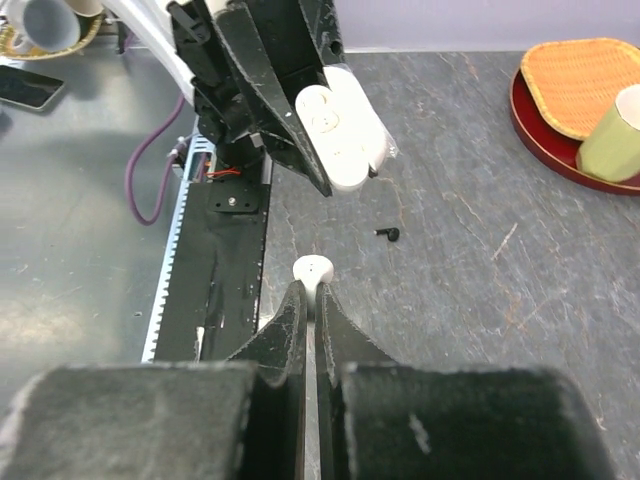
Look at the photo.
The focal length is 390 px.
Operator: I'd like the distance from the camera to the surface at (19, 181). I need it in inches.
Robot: ~22.6 inches.
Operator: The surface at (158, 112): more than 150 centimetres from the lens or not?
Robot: No.
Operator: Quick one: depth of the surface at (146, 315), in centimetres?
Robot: ~47.2 centimetres.
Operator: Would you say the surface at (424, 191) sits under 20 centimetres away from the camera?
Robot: No.
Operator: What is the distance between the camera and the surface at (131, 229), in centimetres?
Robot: ~52.9 centimetres.
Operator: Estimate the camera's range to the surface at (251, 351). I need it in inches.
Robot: ~3.4 inches.
